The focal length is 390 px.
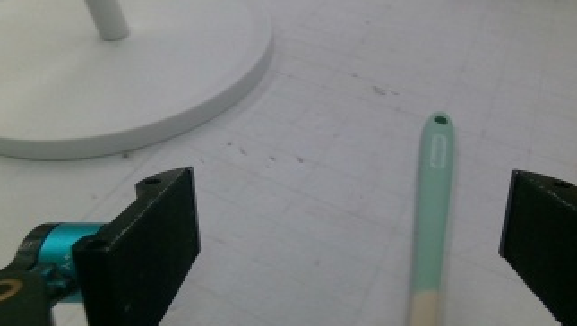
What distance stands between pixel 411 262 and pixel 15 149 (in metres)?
0.192

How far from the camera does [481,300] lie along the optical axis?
13.9 cm

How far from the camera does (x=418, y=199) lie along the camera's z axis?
0.172 metres

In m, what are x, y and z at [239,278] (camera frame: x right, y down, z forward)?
(-0.019, 0.044, 0.149)

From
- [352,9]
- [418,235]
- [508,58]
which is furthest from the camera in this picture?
[352,9]

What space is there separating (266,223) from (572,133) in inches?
6.82

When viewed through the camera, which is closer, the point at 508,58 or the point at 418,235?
the point at 418,235

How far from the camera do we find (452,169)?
18.6 cm

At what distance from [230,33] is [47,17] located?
0.131 meters

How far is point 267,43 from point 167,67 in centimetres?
6.4

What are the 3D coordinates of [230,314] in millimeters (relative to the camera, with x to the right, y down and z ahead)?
(-21, 54, 139)

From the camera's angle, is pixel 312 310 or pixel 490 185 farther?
pixel 490 185

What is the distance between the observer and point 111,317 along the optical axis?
6.8cm

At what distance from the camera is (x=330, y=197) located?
0.175 m

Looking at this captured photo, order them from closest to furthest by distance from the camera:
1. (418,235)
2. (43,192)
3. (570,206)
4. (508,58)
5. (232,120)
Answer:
1. (570,206)
2. (418,235)
3. (43,192)
4. (232,120)
5. (508,58)

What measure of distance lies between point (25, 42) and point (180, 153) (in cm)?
14.4

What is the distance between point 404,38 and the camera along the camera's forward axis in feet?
0.902

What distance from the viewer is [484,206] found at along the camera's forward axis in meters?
0.169

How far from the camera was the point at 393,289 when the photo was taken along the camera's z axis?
0.144 metres

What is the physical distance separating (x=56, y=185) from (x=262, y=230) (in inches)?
3.96

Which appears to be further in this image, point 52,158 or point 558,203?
point 52,158

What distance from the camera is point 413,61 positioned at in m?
0.253

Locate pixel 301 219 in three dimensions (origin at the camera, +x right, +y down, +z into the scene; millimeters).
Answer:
(6, 24, 167)
